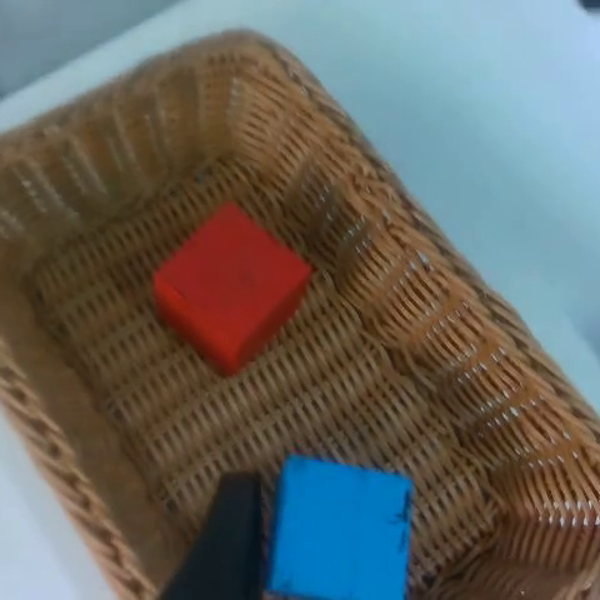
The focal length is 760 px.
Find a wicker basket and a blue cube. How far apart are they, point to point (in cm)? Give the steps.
Wicker basket: pixel (405, 369), depth ≈ 37.1 cm
Blue cube: pixel (341, 515), depth ≈ 29.6 cm
Offset across the image ≈ 6.6 cm
Depth offset = 37.1 - 29.6 = 7.5 cm
Distance = sqrt(offset across the image^2 + depth offset^2) = sqrt(6.6^2 + 7.5^2) = 10.0 cm
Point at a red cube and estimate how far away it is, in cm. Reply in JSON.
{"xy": [234, 284], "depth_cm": 32.8}
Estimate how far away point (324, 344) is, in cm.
37.6
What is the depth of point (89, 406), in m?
0.353
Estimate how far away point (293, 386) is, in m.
0.367
